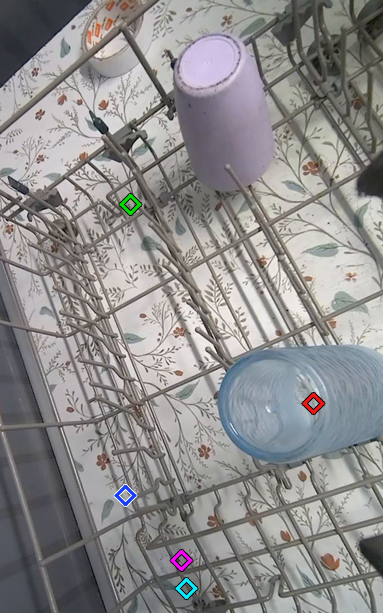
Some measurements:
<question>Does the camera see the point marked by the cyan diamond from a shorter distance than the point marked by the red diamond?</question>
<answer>No.</answer>
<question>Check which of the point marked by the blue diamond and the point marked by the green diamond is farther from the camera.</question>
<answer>Given the point marked by the blue diamond and the point marked by the green diamond, the farther one from the lens is the point marked by the green diamond.</answer>
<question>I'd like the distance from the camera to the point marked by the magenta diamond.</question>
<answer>The depth of the point marked by the magenta diamond is 363 mm.</answer>
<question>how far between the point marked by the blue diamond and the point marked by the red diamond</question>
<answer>From the point marked by the blue diamond to the point marked by the red diamond it is 302 mm.</answer>
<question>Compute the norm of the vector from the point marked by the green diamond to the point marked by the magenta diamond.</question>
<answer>The distance separating the point marked by the green diamond and the point marked by the magenta diamond is roughly 432 mm.</answer>
